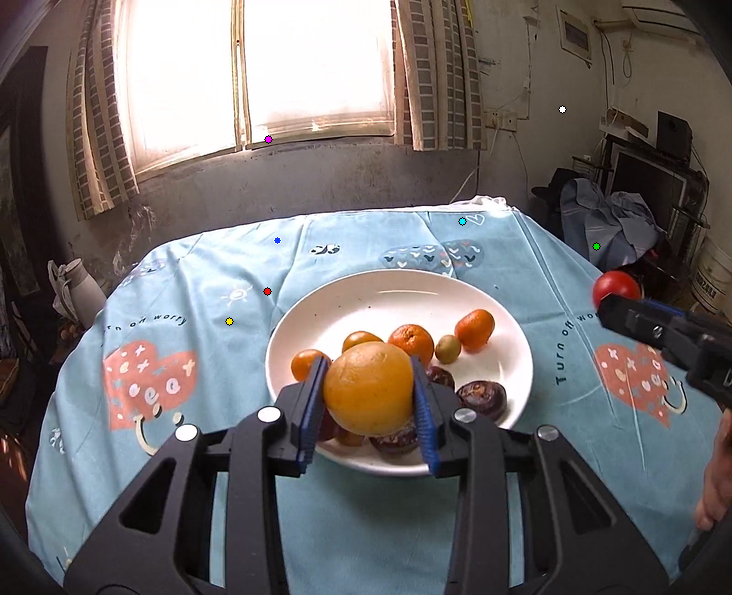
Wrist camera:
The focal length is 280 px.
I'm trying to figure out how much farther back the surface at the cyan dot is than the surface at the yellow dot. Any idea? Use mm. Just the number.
226

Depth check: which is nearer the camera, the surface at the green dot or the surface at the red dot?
surface at the red dot

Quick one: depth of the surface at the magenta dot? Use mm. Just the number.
831

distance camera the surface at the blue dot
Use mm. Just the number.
514

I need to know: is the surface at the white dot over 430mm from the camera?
Yes

